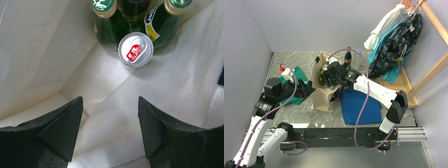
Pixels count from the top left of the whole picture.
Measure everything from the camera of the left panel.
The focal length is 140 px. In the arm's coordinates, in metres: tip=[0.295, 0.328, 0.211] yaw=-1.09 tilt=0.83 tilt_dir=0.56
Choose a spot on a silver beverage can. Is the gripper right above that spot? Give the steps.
Silver beverage can: at (135, 49)
Where the gripper would land: (120, 87)
Gap right in the image ~ 0.030 m
Gap up in the image ~ 0.066 m
Image right, in the arm's axes = (cos(yaw), sin(yaw)) = (cos(-1.09), sin(-1.09)) = (0.462, -0.887)
Image up, in the arm's axes = (-sin(yaw), cos(yaw)) = (0.887, 0.462)
Move = gap right * image right + gap up * image up = 0.030 * (0.462, -0.887) + 0.066 * (0.887, 0.462) = (0.072, 0.004) m
Goal = tip + move = (0.295, 0.328) + (0.072, 0.004) = (0.367, 0.332) m
Length of the move = sqrt(0.072**2 + 0.004**2) = 0.072 m
Lined up (within 0.02 m)? 0.072 >= 0.02, so no
